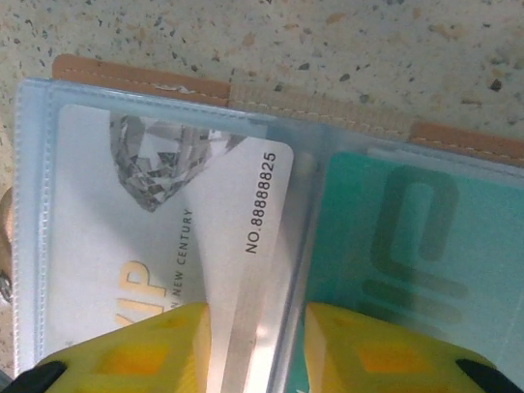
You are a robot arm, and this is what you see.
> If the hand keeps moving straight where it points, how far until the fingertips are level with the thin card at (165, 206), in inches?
Still 0.3 in.
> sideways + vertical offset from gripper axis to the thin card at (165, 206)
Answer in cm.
It's 2.2 cm left and 2.7 cm up.
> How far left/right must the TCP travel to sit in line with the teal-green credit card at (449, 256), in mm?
Looks like 38 mm right.
